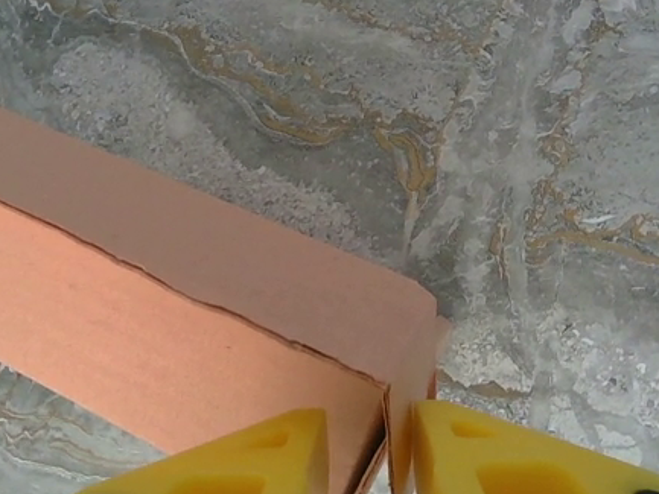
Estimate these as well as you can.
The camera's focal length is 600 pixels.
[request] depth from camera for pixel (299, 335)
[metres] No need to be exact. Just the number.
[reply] 0.10
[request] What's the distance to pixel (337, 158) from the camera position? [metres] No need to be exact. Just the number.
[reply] 0.22
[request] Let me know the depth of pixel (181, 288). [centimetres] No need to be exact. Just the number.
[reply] 10
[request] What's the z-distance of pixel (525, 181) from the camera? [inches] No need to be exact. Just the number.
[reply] 8
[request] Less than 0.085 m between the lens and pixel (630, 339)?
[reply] No
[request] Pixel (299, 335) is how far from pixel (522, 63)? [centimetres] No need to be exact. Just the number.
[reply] 15
